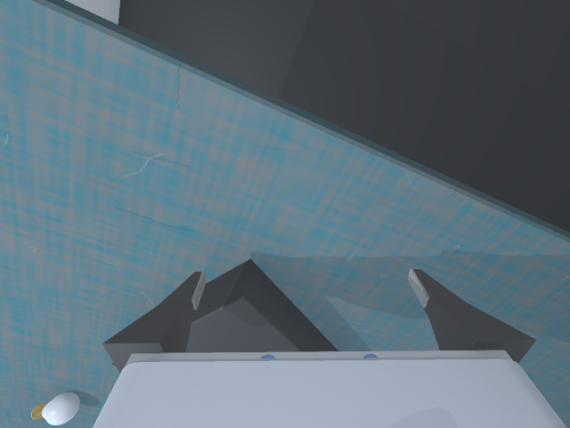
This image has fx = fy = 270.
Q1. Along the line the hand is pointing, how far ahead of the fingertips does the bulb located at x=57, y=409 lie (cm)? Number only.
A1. 0.6

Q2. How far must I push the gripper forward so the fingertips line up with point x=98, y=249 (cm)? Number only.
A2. 2.6

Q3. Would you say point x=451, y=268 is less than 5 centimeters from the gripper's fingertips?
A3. No.

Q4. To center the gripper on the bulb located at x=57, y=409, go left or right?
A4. left

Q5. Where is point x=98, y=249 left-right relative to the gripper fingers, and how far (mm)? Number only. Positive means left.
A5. +127

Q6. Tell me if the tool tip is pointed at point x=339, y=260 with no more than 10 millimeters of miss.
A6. No.

